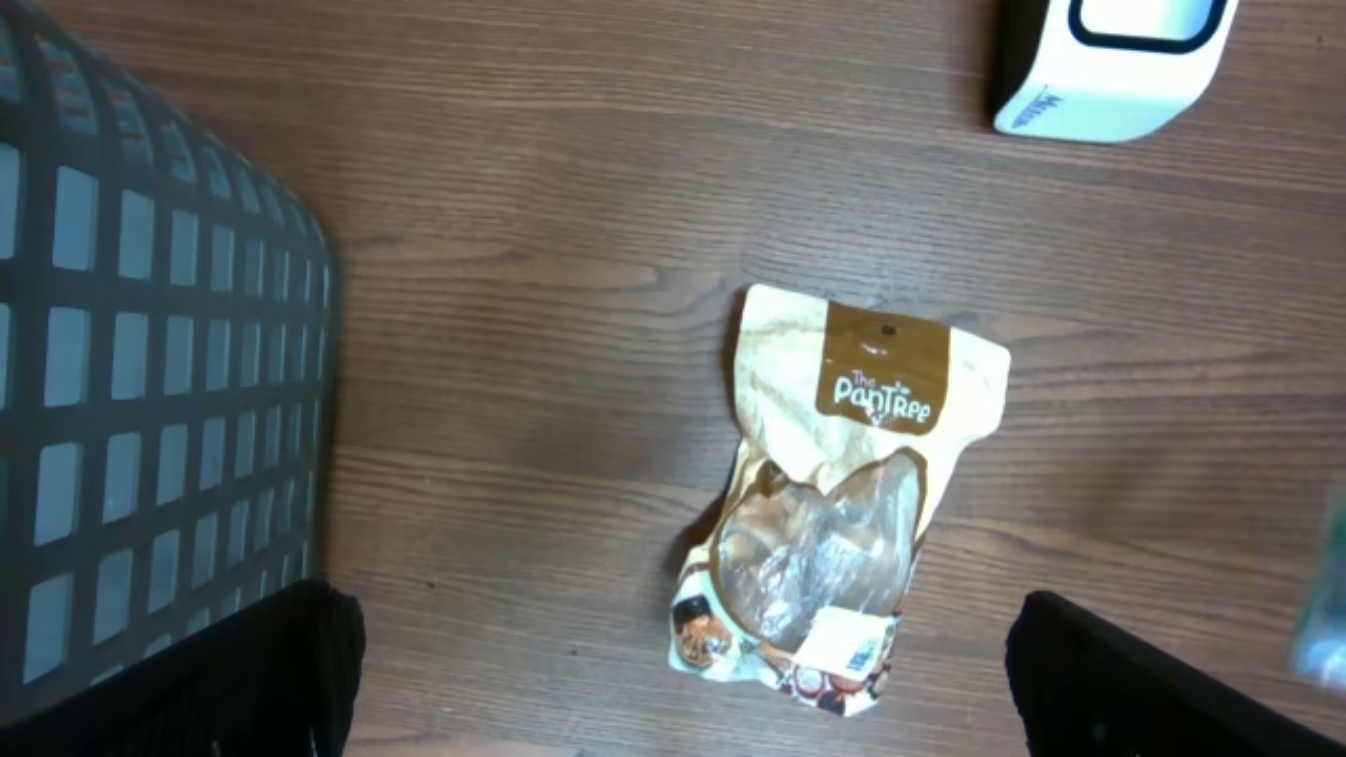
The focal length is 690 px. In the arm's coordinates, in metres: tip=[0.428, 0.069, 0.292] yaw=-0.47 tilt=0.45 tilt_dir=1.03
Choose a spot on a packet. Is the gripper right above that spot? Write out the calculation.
Packet: pixel (867, 387)
Where the gripper would land: (658, 434)
Offset right in the picture ~ 0.108 m
Offset up in the picture ~ 0.029 m
Picture right, in the arm's axes = (cos(yaw), sin(yaw)) = (cos(-0.47), sin(-0.47)) = (0.892, -0.453)
Picture up, in the arm's axes = (-sin(yaw), cos(yaw)) = (0.453, 0.892)
Move = offset right * picture right + offset up * picture up = 0.108 * (0.892, -0.453) + 0.029 * (0.453, 0.892) = (0.109, -0.023) m
Target = tip + move = (0.428, 0.069) + (0.109, -0.023) = (0.537, 0.046) m
Length of the move = sqrt(0.109**2 + (-0.023)**2) = 0.111 m
Lined up (within 0.02 m)? 0.111 >= 0.02, so no
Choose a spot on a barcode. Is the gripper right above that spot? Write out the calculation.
Barcode: pixel (863, 655)
Where the gripper would land: (658, 434)
Offset right in the picture ~ 0.113 m
Offset up in the picture ~ -0.118 m
Picture right, in the arm's axes = (cos(yaw), sin(yaw)) = (cos(-0.47), sin(-0.47)) = (0.892, -0.453)
Picture up, in the arm's axes = (-sin(yaw), cos(yaw)) = (0.453, 0.892)
Move = offset right * picture right + offset up * picture up = 0.113 * (0.892, -0.453) + (-0.118) * (0.453, 0.892) = (0.047, -0.156) m
Target = tip + move = (0.428, 0.069) + (0.047, -0.156) = (0.475, -0.087) m
Length of the move = sqrt(0.047**2 + (-0.156)**2) = 0.163 m
Lined up (within 0.02 m)? 0.163 >= 0.02, so no
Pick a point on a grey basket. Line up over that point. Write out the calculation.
Grey basket: pixel (171, 272)
Where the gripper would land: (658, 434)
Offset right in the picture ~ -0.162 m
Offset up in the picture ~ 0.068 m
Picture right, in the arm's axes = (cos(yaw), sin(yaw)) = (cos(-0.47), sin(-0.47)) = (0.892, -0.453)
Picture up, in the arm's axes = (-sin(yaw), cos(yaw)) = (0.453, 0.892)
Move = offset right * picture right + offset up * picture up = -0.162 * (0.892, -0.453) + 0.068 * (0.453, 0.892) = (-0.114, 0.134) m
Target = tip + move = (0.428, 0.069) + (-0.114, 0.134) = (0.314, 0.203) m
Length of the move = sqrt((-0.114)**2 + 0.134**2) = 0.176 m
Lined up before the move (within 0.02 m)? 0.176 >= 0.02, so no
